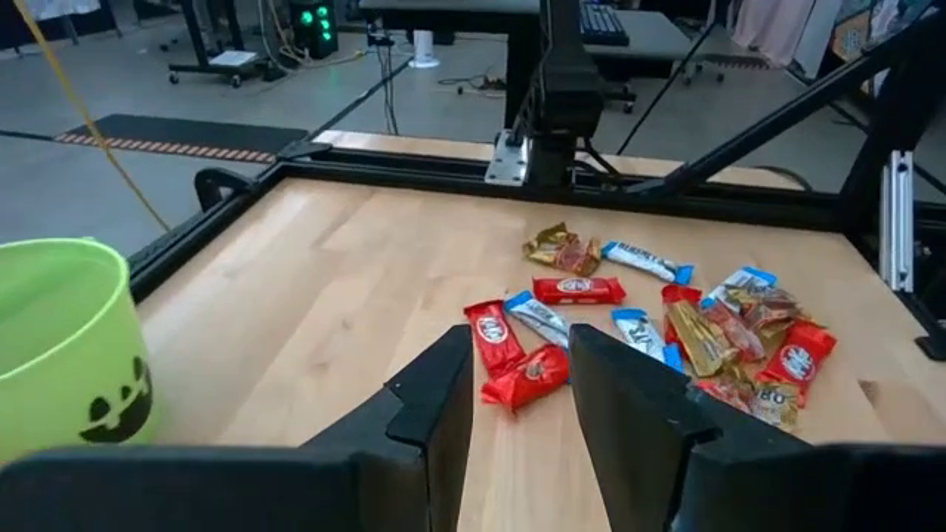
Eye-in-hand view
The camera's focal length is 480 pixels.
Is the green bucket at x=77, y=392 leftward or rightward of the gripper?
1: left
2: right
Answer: 1
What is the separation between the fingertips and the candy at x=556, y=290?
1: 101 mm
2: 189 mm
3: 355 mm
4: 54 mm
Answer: 3
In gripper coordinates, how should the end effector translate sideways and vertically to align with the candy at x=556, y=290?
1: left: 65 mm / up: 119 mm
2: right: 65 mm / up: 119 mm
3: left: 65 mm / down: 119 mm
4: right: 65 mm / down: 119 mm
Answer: 4
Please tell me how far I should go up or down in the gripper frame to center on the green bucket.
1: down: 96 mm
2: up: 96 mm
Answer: 1
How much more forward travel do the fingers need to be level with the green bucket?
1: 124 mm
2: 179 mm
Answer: 1
